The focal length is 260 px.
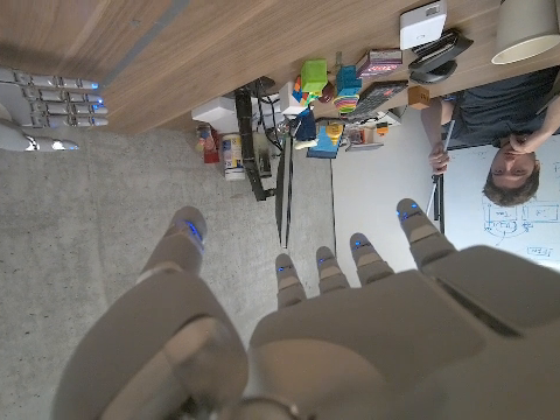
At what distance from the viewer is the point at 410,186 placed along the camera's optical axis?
2061 millimetres

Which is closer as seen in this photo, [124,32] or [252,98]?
[124,32]

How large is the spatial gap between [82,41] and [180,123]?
0.63 metres

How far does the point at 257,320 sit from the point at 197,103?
123.4 centimetres

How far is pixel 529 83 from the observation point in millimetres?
1128

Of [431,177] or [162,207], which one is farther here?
[431,177]

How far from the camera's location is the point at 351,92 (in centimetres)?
77.5

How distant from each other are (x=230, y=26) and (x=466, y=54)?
2.185 ft

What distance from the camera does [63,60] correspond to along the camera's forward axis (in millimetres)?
473

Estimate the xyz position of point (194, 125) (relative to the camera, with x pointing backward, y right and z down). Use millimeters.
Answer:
(-1122, -376, -336)

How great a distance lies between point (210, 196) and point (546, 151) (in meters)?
1.79

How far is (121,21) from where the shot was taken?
398 mm

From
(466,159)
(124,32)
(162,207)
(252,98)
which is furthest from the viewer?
(466,159)

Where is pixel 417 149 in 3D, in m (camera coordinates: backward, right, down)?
(-2.011, 1.015, -0.407)

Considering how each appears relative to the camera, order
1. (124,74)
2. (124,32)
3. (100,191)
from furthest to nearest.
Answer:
(100,191)
(124,74)
(124,32)

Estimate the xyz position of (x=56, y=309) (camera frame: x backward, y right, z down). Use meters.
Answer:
(-0.782, -0.722, 0.296)

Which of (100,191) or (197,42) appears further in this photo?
(100,191)

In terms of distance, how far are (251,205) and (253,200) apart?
1.55 inches

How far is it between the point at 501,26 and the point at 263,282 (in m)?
1.46

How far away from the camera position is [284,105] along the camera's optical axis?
0.82 m

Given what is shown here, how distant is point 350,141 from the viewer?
6.766 ft

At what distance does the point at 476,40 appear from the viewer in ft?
2.22

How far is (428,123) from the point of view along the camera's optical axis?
52.99 inches
